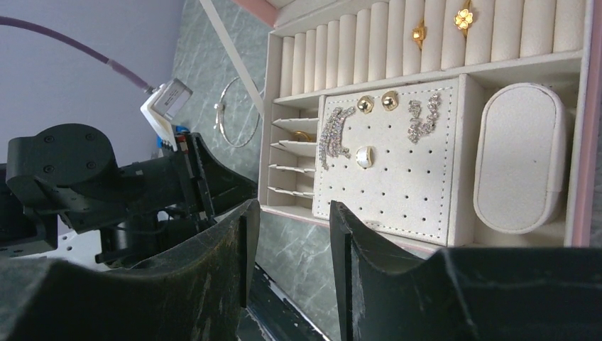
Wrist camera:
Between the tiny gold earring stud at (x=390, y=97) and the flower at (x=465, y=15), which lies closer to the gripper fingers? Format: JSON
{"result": "tiny gold earring stud"}
